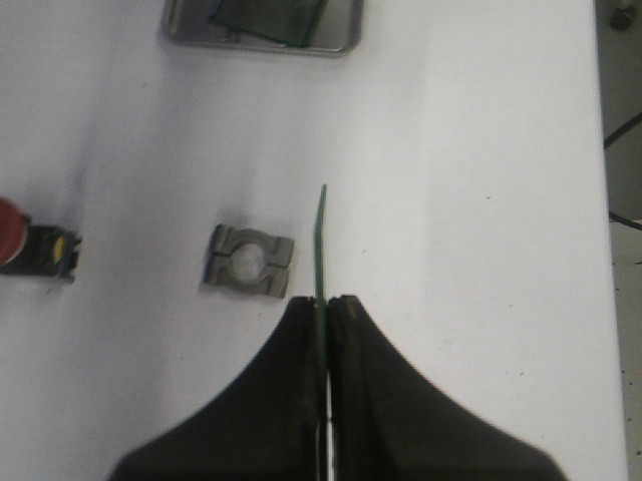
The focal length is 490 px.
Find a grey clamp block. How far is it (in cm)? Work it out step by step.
Position in the image: (248, 260)
Endpoints: (209, 254), (288, 268)
Apparent size = sqrt((288 - 209)^2 + (268 - 254)^2) = 80 px
Actual size ≈ 5.1 cm
Depth = focal length * actual size / apparent size = 490 * 5.1 / 80 = 31.2 cm
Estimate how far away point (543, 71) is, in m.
0.363
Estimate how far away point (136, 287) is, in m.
0.318
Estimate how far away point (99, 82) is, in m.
0.356
